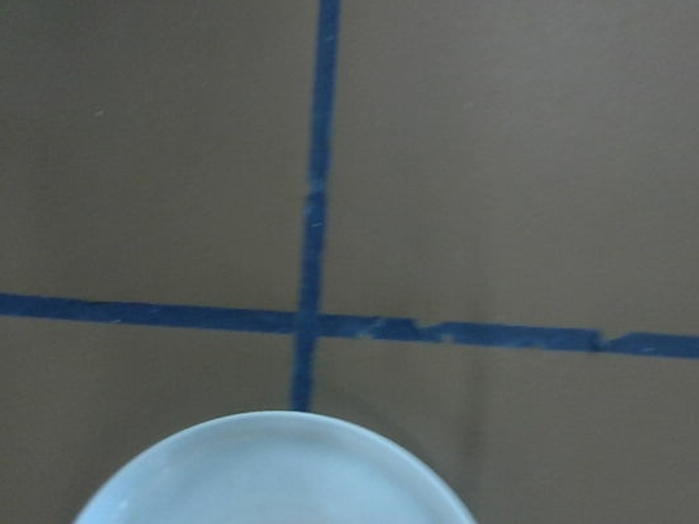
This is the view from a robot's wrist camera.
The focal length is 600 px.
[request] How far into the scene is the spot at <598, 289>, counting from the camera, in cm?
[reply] Roughly 25.9 cm.
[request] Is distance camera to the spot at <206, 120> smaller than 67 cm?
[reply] Yes
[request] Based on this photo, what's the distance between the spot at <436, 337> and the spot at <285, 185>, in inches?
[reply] Roughly 3.7 in.
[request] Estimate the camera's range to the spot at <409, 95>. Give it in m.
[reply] Estimated at 0.271 m.
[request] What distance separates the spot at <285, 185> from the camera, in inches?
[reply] Roughly 10.6 in.
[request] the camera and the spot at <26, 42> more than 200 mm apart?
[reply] Yes
